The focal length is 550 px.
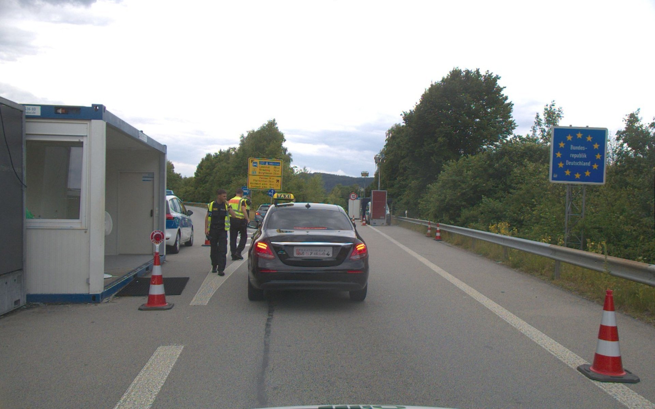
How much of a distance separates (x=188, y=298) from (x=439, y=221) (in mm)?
20568

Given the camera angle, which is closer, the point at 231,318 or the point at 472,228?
the point at 231,318

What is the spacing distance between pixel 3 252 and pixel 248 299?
339 cm

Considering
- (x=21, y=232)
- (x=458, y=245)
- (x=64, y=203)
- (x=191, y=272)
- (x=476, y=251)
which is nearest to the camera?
(x=21, y=232)

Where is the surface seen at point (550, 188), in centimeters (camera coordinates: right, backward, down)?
(845, -2134, -46)

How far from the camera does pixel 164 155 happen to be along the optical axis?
13856 mm

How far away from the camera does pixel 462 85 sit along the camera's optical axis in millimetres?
44158

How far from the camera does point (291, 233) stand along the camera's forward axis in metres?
9.30

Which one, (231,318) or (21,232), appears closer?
(231,318)

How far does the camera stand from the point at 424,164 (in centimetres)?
4609

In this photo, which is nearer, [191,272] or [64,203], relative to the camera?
[191,272]

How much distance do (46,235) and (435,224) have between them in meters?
22.6

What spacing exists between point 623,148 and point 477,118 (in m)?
26.2

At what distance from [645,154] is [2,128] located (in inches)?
610

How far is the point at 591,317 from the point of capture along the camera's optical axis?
782cm

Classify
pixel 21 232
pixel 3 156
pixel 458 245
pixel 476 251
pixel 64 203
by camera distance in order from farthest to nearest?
pixel 458 245
pixel 476 251
pixel 64 203
pixel 21 232
pixel 3 156

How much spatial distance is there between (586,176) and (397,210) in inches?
1380

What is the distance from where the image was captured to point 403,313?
25.3 ft

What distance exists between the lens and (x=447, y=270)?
13.1 metres

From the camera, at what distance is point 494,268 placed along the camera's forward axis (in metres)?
13.8

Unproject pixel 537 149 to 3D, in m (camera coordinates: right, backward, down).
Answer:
(9.79, -26.32, -2.36)

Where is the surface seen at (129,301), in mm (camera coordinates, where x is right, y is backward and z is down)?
(-2797, -7570, 1312)

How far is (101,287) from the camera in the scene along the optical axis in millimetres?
8054
